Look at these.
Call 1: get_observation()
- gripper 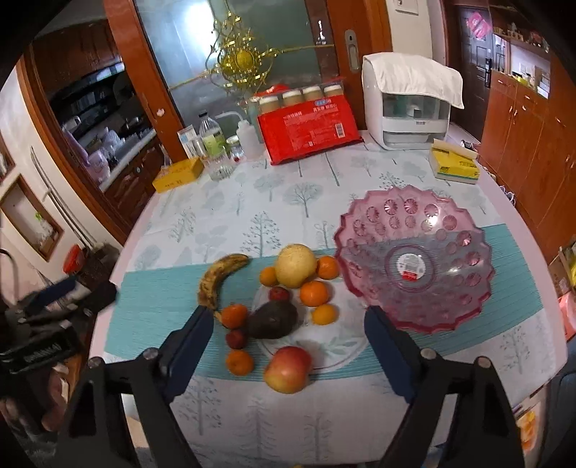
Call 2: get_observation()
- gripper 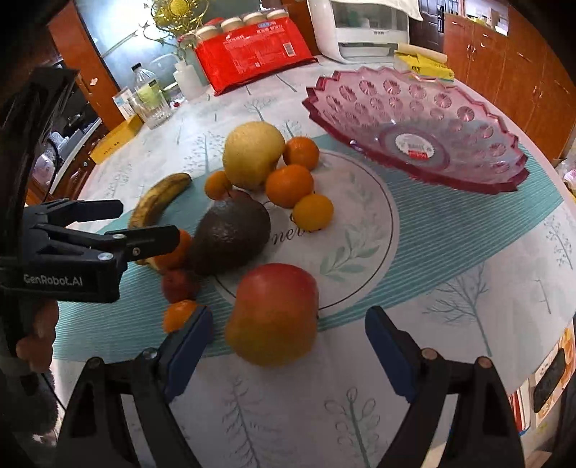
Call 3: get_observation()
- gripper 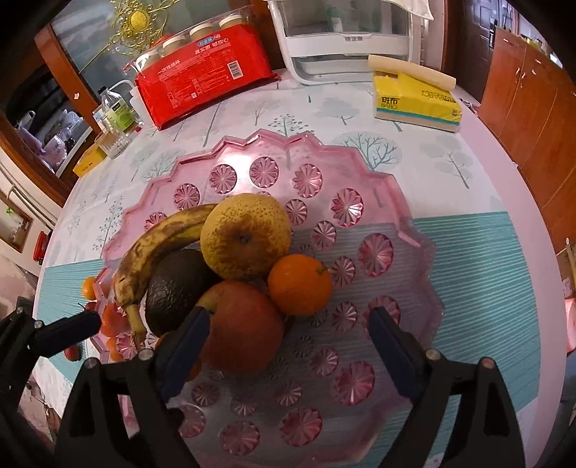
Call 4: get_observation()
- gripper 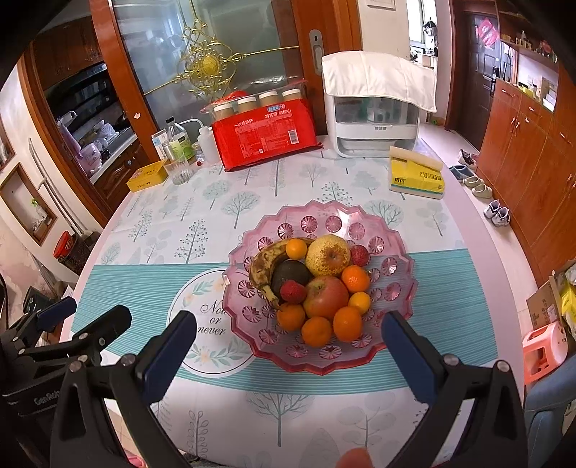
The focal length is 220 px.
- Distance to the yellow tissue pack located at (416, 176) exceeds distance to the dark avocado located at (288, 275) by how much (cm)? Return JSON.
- {"result_cm": 10.1}
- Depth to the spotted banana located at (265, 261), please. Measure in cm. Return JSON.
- {"result_cm": 32.5}
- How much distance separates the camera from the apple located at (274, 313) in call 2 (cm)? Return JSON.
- {"result_cm": 11.6}
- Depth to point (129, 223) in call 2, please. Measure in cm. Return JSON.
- {"result_cm": 22.4}
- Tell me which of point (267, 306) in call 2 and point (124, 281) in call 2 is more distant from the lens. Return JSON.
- {"result": "point (124, 281) in call 2"}
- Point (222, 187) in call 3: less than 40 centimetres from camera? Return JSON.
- {"result": true}
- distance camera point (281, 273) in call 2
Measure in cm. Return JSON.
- {"result_cm": 13.4}
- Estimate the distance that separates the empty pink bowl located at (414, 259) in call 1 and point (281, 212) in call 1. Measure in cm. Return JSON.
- {"result_cm": 30.1}
